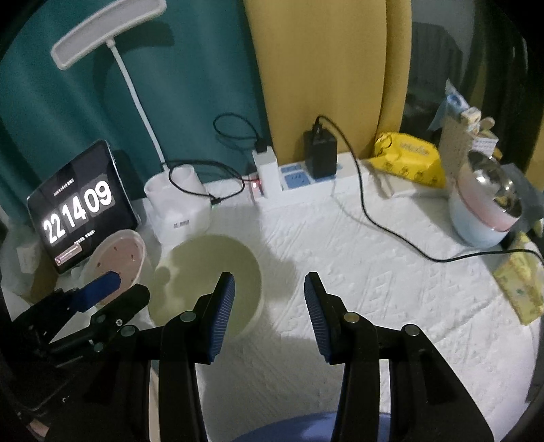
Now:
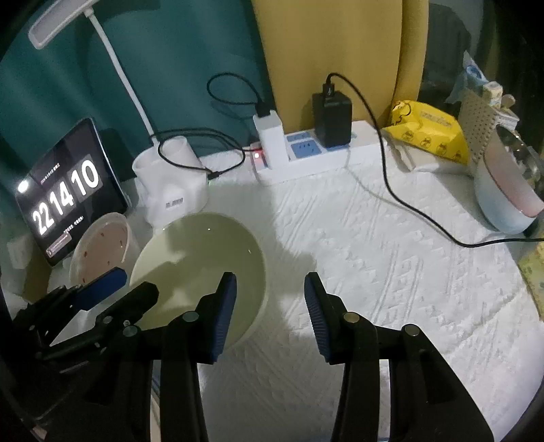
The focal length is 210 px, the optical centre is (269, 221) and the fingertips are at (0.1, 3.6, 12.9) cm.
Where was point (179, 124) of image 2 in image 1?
[188, 155]
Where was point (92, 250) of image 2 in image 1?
[105, 261]
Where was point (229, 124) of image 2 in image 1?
[231, 155]
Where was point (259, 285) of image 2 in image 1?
[256, 293]
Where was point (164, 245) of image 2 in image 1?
[171, 260]
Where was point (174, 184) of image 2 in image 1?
[182, 207]
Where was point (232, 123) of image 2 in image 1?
[234, 154]
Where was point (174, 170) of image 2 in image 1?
[182, 195]
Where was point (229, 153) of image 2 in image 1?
[230, 181]
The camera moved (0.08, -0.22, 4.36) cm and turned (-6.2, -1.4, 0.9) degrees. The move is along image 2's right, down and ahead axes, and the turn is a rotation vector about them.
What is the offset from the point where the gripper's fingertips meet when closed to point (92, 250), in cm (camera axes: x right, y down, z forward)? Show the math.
In image 1: (105, 261)
Lens distortion: too large to triangulate
Depth by eye ≈ 21.0 cm
Right of the camera ≈ -24.3 cm
Down from the camera ≈ 3.9 cm
Offset = (right, down, depth) - fingertips = (-24.3, 3.9, 21.0) - (0.1, 3.6, 12.9) = (-24.4, 0.3, 8.1) cm
If I closed now, would that point be between the fingertips? no
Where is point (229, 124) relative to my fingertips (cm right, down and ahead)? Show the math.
In image 1: (231, 155)
Lens distortion: small
With the camera's turn undone = (231, 155) rotated by (6.2, 1.4, -0.9) degrees = (234, 130)
Parallax in y = 130 - 124 = 6 px, too small to triangulate
Depth by eye ≈ 28.6 cm
Right of the camera ≈ -5.9 cm
Down from the camera ≈ -14.6 cm
Offset = (right, down, depth) - fingertips = (-5.9, -14.6, 28.6) - (0.1, 3.6, 12.9) = (-6.0, -18.2, 15.7) cm
If I closed now, would that point be between the fingertips? no
